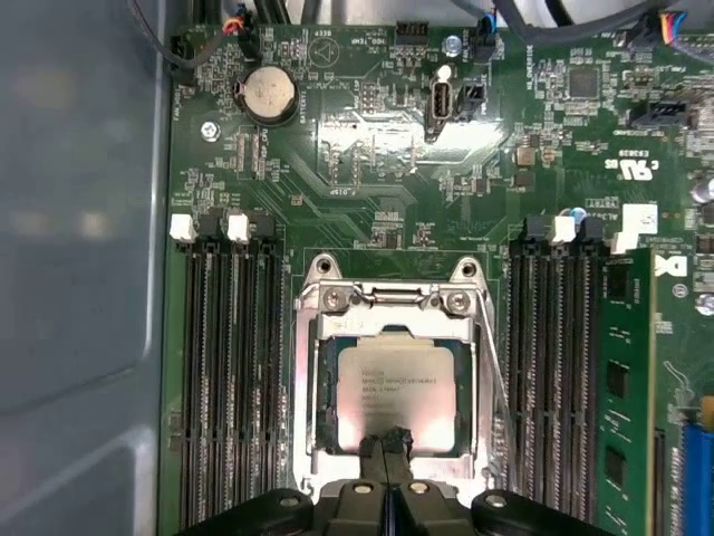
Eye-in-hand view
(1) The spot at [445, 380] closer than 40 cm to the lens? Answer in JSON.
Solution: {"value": true}
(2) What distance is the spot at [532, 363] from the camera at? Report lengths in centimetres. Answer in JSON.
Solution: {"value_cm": 16.8}
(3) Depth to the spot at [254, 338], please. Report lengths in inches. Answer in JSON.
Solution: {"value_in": 6.8}
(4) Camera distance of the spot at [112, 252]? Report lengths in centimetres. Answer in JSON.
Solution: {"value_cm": 14.3}
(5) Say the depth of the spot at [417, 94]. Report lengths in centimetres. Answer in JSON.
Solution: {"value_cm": 17.4}
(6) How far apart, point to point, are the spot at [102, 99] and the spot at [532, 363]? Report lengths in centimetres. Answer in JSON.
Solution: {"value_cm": 17.4}
